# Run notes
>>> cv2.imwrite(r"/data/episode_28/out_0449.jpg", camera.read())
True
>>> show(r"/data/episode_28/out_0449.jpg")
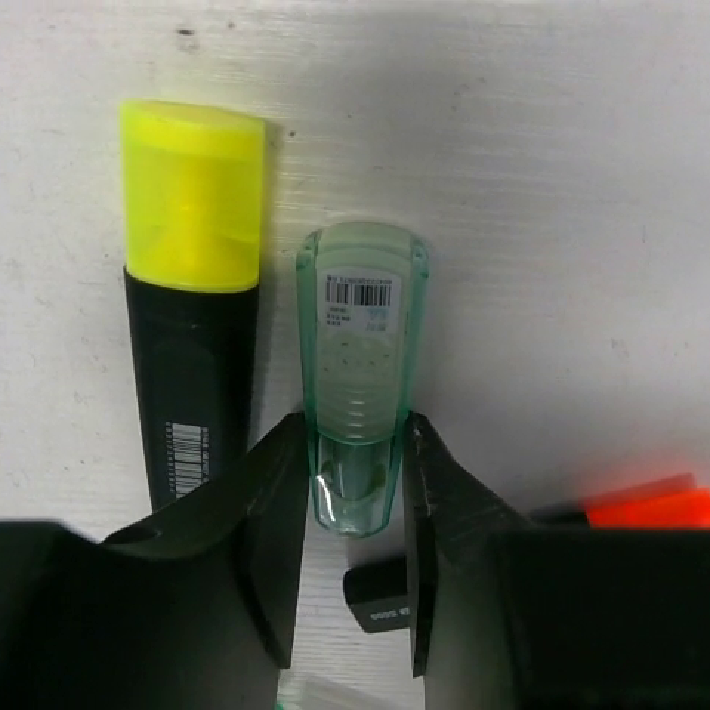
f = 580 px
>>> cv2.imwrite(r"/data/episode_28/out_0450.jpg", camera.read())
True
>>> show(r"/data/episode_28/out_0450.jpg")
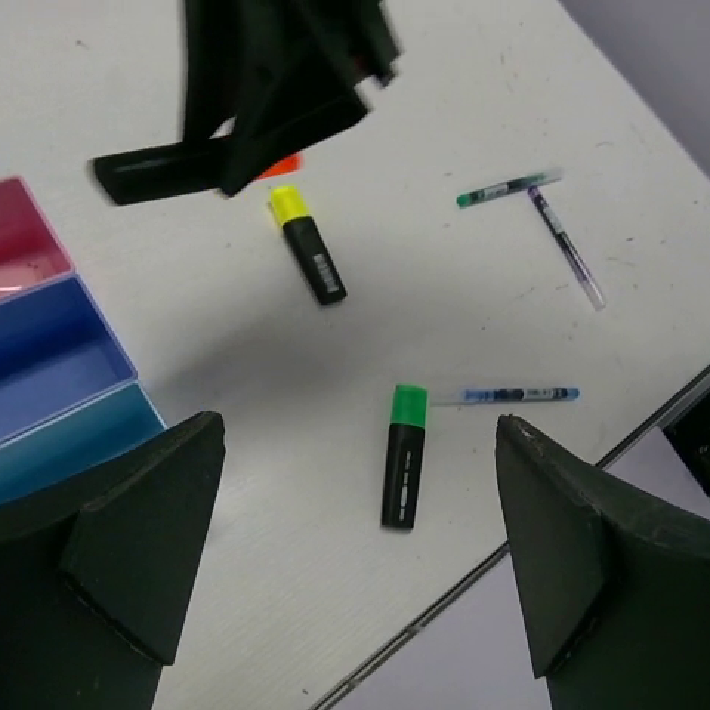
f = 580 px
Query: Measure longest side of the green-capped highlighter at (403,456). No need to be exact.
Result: roughly 105 mm
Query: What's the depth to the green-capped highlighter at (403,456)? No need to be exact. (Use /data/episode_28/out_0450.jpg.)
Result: roughly 419 mm
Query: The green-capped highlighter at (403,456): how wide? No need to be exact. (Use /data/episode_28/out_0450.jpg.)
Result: roughly 26 mm
